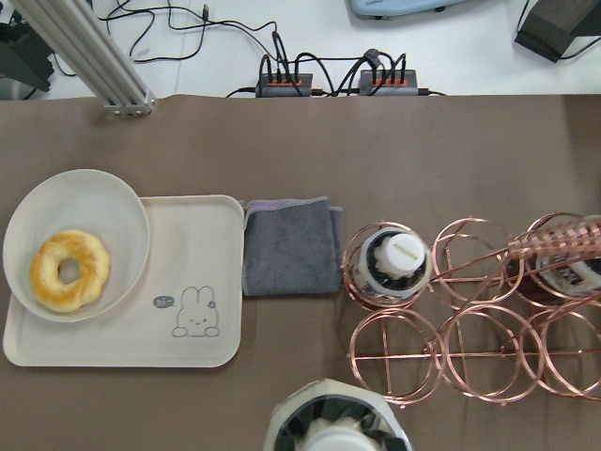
How far into the scene is the surface at (577,116), counting from the camera?
0.582 m
depth of the surface at (413,281)
0.357 m
How far is the surface at (404,232) from me, looking through this camera?
0.338 m
Estimate the camera's range to the surface at (181,351).
0.533 m
Identify whichever of the surface at (61,261) and the surface at (587,246) lies farther from the camera.
the surface at (61,261)
Any idea how far the surface at (181,351) is from the surface at (587,246)?
0.442 m
Find the distance between the surface at (404,232) and the surface at (61,261).
0.454 m
